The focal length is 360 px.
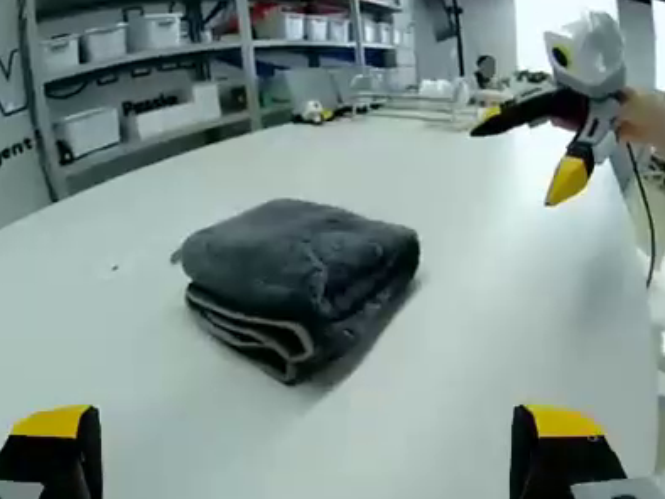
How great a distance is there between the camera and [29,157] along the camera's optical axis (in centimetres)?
173.5

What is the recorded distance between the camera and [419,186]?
2.039 feet

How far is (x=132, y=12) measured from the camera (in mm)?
2005

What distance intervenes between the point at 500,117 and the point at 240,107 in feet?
9.74

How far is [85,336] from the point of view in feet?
0.98

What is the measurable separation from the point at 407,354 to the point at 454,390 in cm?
5.1

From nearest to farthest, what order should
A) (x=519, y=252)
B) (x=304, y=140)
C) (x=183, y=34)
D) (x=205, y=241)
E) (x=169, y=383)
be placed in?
1. (x=169, y=383)
2. (x=205, y=241)
3. (x=519, y=252)
4. (x=304, y=140)
5. (x=183, y=34)

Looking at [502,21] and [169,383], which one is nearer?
[169,383]

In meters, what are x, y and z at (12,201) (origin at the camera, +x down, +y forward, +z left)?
(-0.345, 1.700, 2.171)

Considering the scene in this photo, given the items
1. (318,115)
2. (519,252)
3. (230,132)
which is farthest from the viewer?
(230,132)

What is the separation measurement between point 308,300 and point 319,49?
4.08 metres

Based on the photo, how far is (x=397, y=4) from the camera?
3.94 metres

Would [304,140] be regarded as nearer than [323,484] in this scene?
No

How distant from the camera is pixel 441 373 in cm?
25.3

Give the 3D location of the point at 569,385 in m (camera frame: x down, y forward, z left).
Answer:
(0.104, 0.219, -0.187)

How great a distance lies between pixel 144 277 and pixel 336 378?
285 millimetres

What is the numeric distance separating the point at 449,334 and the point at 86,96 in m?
2.78

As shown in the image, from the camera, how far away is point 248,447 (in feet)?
0.67

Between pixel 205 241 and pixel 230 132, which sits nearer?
pixel 205 241

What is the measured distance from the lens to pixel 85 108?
199.3 centimetres

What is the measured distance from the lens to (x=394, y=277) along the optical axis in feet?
1.04

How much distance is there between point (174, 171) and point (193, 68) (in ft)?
7.57

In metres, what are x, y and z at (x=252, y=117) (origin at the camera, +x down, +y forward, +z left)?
(-0.999, 2.516, 0.589)
